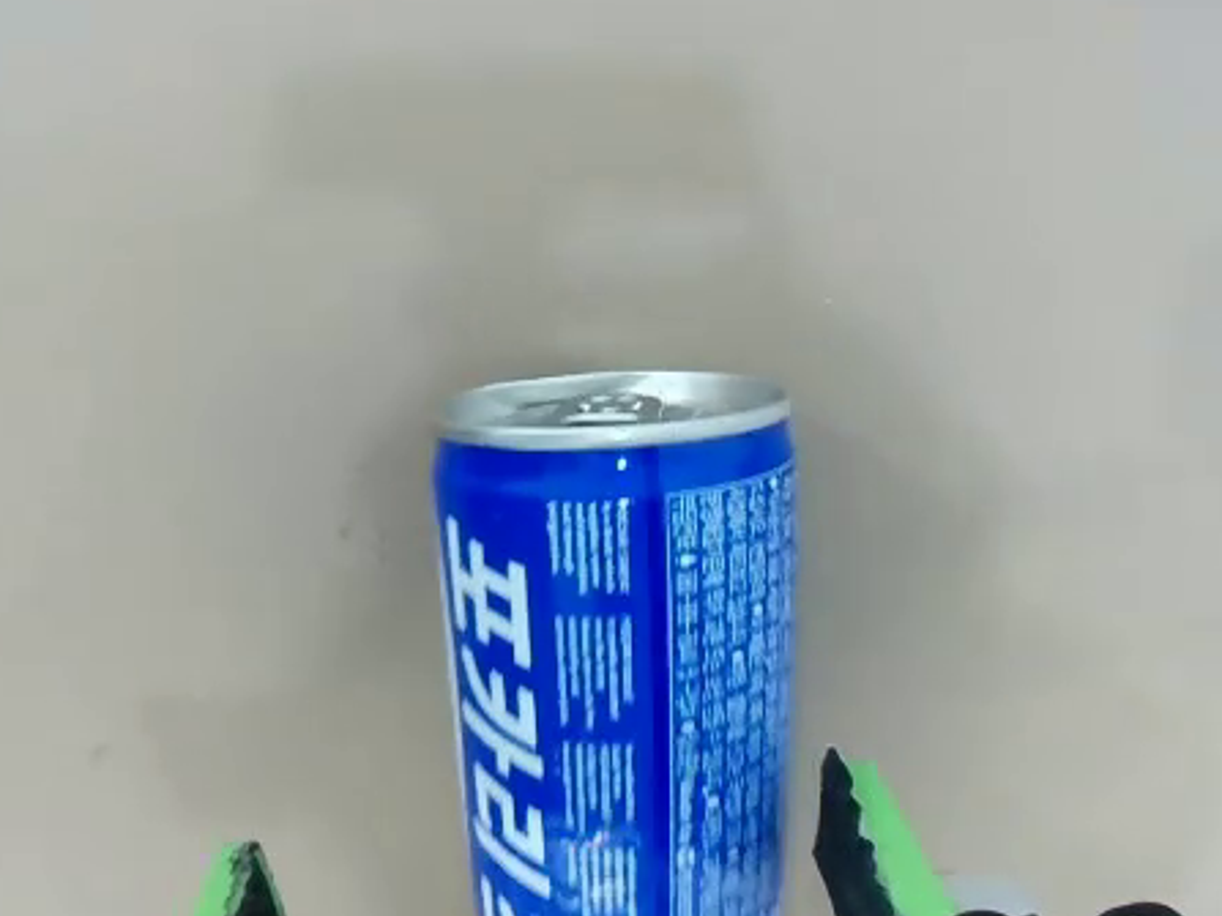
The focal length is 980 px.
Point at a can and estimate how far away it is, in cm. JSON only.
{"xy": [613, 509], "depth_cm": 11.4}
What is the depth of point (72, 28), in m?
0.149
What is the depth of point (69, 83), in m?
0.153
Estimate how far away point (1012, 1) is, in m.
0.133
